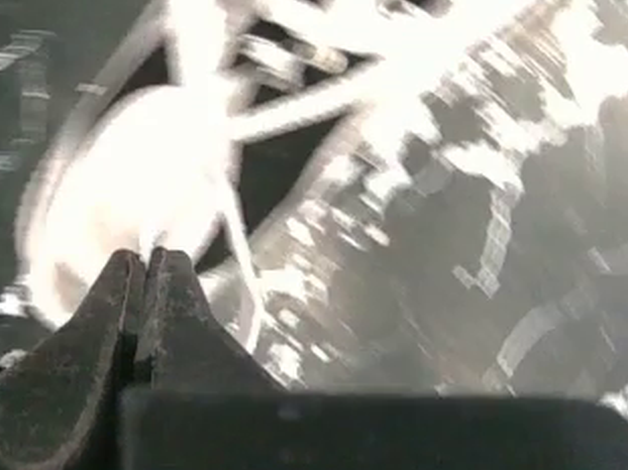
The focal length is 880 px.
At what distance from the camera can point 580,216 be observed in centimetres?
32.7

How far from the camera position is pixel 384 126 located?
0.322 m

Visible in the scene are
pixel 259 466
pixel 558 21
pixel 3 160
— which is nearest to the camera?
pixel 259 466

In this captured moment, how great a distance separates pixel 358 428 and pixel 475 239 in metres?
0.302

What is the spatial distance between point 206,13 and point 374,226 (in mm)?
112

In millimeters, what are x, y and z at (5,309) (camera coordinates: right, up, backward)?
(-126, -31, -346)

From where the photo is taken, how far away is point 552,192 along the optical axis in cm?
32.5

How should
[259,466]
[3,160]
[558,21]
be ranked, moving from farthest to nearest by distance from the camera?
[3,160] > [558,21] > [259,466]

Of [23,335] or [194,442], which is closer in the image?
[194,442]

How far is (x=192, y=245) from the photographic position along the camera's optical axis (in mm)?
264

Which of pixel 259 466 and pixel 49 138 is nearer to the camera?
pixel 259 466

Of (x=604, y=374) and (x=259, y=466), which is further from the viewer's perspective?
(x=604, y=374)

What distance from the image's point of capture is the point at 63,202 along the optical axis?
269 mm

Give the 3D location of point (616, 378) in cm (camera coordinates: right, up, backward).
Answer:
(10.9, -5.1, -34.1)

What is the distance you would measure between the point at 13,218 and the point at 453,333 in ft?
0.575

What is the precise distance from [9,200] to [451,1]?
0.608 feet

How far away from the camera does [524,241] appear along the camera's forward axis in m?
0.330

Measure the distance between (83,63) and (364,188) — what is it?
0.378 feet

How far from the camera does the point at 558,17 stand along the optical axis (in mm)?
310

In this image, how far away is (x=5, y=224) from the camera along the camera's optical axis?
1.107 feet

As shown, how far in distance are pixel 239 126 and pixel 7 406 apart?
189 millimetres

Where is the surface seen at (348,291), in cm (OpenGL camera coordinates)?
(1.2, -2.1, -33.8)

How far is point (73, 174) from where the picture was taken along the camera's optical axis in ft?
0.876
